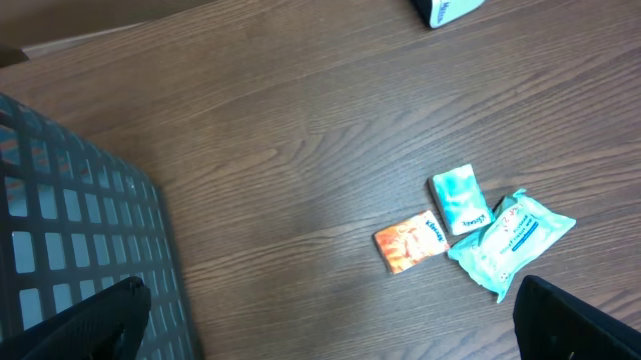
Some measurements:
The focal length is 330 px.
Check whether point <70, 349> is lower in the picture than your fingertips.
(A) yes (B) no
(A)
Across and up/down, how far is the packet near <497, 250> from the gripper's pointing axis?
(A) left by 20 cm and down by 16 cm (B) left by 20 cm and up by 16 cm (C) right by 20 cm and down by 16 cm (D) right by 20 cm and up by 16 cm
(C)
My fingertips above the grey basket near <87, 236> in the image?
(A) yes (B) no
(B)
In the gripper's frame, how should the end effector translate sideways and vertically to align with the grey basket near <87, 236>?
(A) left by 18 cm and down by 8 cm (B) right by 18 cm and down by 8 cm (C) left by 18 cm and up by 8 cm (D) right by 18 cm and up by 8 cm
(A)
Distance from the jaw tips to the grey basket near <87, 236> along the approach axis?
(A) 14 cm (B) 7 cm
(A)
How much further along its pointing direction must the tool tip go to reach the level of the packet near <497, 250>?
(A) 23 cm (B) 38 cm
(A)
